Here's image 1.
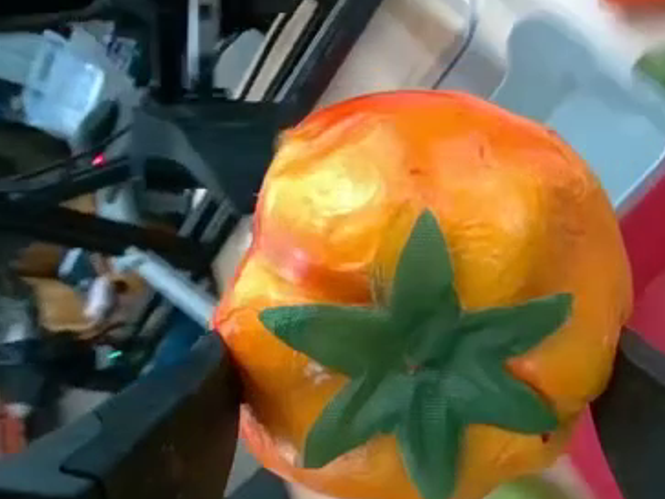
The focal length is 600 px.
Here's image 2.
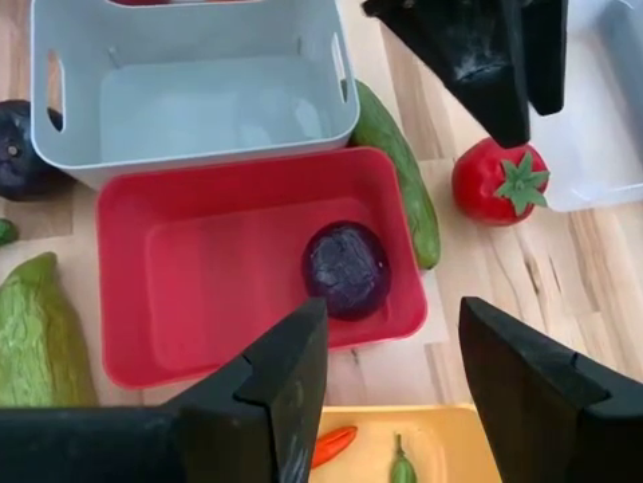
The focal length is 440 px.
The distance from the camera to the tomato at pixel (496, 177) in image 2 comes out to 296mm.
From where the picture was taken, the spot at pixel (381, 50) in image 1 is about 592mm away.
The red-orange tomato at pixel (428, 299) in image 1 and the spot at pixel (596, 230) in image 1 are 29mm apart.
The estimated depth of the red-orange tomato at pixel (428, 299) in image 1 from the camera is 85mm.
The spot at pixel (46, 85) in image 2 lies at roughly 282mm from the camera.
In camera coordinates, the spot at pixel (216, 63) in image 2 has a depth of 375mm.
